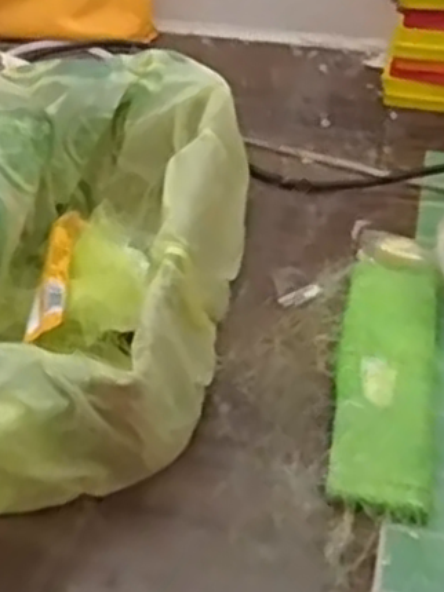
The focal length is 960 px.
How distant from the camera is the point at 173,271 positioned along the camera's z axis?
56.4 cm

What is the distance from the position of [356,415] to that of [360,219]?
0.569 feet

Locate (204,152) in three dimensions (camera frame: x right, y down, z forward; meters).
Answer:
(-0.011, -0.094, 0.623)

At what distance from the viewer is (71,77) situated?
64.0 centimetres

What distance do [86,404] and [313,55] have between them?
0.458 meters

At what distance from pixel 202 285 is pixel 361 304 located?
0.387 feet

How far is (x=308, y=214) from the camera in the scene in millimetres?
733

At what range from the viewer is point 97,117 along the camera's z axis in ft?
2.088

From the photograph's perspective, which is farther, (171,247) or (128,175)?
(128,175)

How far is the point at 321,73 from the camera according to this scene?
2.776ft

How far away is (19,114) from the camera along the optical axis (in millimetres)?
623

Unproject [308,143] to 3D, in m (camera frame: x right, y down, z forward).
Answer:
(0.069, -0.123, 0.777)

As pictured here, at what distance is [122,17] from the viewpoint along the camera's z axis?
853 mm

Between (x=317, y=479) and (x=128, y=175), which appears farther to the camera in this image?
(x=128, y=175)

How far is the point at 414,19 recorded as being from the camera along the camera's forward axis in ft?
2.464

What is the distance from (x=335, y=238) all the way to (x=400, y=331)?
0.334ft

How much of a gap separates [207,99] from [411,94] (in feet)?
0.748

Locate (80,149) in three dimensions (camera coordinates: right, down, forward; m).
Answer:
(-0.095, -0.099, 0.639)

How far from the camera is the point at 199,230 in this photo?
1.966 ft

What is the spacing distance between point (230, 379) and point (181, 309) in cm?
8.3
